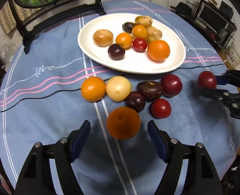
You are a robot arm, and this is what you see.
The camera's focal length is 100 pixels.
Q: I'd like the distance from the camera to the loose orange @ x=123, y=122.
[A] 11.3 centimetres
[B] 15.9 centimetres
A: [A]
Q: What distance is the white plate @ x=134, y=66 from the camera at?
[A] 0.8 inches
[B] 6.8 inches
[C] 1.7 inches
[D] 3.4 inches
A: [B]
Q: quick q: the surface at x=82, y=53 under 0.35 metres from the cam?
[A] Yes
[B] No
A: [A]
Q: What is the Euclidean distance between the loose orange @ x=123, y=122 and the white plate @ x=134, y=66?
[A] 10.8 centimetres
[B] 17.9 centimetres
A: [A]
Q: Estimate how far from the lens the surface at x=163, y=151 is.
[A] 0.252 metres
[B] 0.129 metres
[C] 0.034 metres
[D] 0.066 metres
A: [D]
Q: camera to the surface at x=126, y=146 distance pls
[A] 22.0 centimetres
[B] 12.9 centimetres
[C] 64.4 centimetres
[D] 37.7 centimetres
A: [B]
